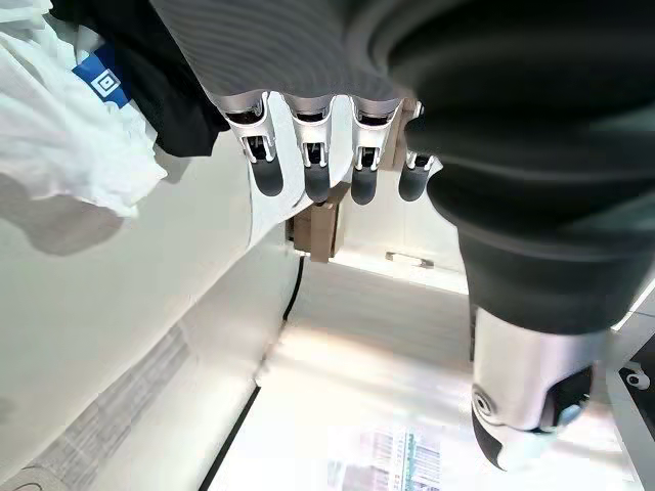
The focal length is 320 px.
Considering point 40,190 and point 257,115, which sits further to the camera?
point 40,190

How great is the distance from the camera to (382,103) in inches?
5.01

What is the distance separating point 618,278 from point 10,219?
41.5 centimetres

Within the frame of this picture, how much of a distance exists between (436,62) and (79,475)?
1246mm

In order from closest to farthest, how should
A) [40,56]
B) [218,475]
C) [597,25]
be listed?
[597,25] → [40,56] → [218,475]

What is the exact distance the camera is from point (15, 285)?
308mm

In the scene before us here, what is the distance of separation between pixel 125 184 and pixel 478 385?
365mm

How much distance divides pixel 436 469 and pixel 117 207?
2.022 metres

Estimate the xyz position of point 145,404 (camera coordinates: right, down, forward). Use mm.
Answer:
(-626, 467, 1067)

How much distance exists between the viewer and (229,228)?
2.123 ft

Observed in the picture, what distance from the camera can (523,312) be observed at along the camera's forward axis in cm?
11.4

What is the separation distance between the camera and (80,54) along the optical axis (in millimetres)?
278

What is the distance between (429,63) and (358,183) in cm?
14.2

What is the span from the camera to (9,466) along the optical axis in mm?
385

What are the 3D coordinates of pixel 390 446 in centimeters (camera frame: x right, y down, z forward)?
(32.2, 105.6, 185.8)

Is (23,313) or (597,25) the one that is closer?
(597,25)

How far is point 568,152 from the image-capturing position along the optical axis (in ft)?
0.230

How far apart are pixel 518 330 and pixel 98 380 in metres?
0.538

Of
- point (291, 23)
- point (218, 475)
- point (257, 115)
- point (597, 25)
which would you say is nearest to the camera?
point (597, 25)

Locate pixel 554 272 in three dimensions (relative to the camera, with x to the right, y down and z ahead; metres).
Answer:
(0.064, 0.003, 0.094)

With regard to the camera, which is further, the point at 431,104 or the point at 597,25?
the point at 431,104

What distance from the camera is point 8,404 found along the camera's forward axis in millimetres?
354

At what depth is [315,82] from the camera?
96 mm
